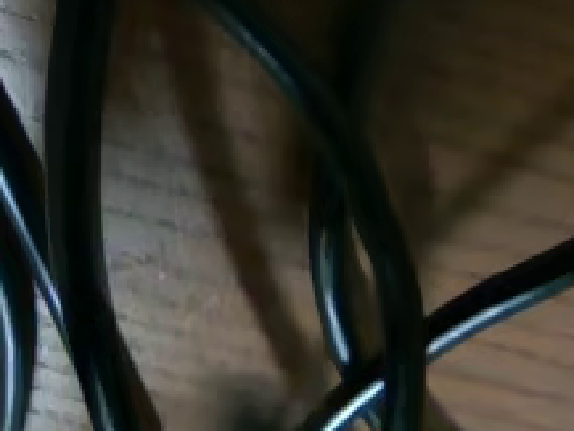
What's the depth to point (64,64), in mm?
approx. 93 millimetres
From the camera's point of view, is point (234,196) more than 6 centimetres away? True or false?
true
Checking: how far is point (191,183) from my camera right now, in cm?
approx. 10.9 centimetres
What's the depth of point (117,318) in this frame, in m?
approx. 0.118 metres
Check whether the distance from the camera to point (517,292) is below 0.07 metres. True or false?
false
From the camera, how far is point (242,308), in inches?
approx. 4.8 inches
